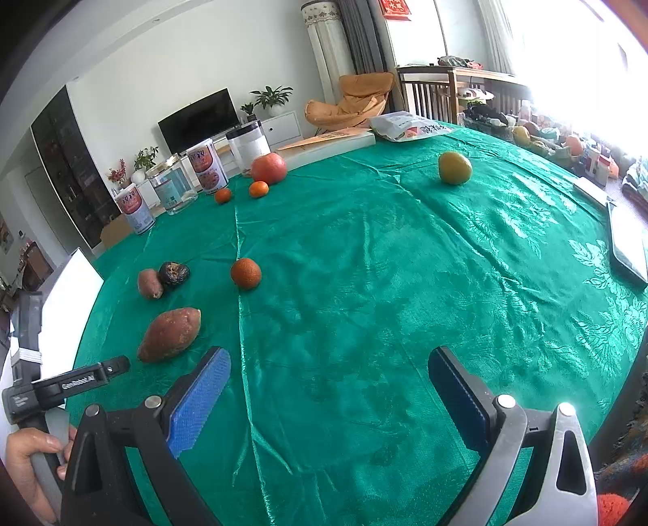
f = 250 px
Query: For this image, determine the depth of the surface at (249, 409). Report lengths in m. Answer in a sentence.
Result: The surface at (249, 409) appears at a camera distance of 0.156 metres.
Query: Between the surface at (492, 379) and the surface at (465, 138), which is nearer the lens? Answer in a sentence.
Result: Of the two, the surface at (465, 138) and the surface at (492, 379), the one nearest the camera is the surface at (492, 379).
Query: Depth to the surface at (344, 158), please. Report lengths in m. Answer in a sentence.
Result: The image puts the surface at (344, 158) at a depth of 0.451 metres.
Query: Length of the straight line joining the surface at (249, 409) and the surface at (312, 127) in m? Reply in plain English.
Result: Straight-line distance, the surface at (249, 409) to the surface at (312, 127): 3.005 metres.
